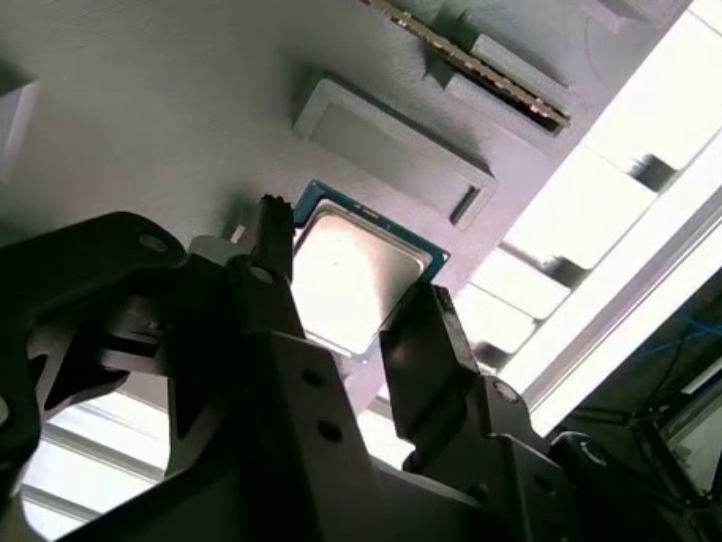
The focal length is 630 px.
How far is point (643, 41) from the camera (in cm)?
16.5
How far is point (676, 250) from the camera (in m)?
0.21
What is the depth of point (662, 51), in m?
0.17
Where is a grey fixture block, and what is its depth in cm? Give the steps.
Location: (340, 120)
Endpoints: (307, 101), (486, 205)
Size in the image = sqrt((486 - 307)^2 + (205 - 101)^2) = 207 px
True size: about 5.8 cm
Depth = focal length * true size / size in the image = 630 * 5.8 / 207 = 17.7 cm
